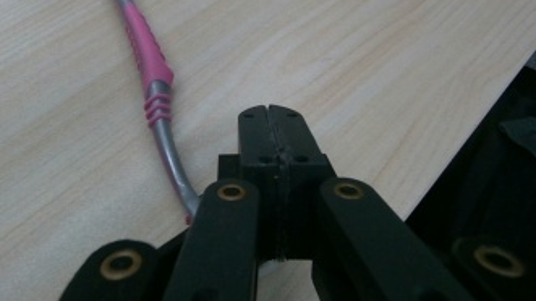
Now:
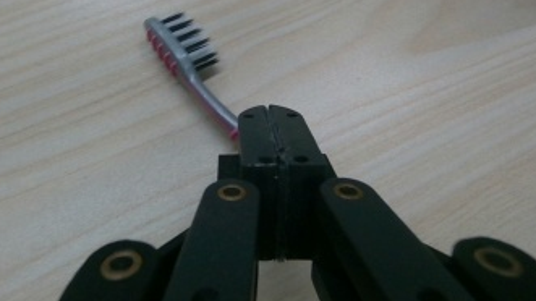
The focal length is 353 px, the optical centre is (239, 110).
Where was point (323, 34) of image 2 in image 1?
out of view
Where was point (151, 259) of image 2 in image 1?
on the gripper
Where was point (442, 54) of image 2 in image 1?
out of view
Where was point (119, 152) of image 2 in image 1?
out of view
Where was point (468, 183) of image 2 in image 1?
out of view
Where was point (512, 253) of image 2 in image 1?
on the gripper
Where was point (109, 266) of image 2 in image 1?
on the gripper
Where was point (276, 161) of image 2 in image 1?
on the gripper
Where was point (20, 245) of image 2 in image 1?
out of view
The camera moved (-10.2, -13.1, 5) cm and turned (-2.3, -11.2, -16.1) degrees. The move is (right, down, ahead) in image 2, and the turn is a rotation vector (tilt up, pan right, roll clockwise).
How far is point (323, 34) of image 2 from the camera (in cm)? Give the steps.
In image 1: out of view, so can't triangulate
Depth ≈ 14.5 cm
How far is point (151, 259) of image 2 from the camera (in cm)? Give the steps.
In image 1: it moves with the camera, so can't triangulate
Depth ≈ 5.7 cm
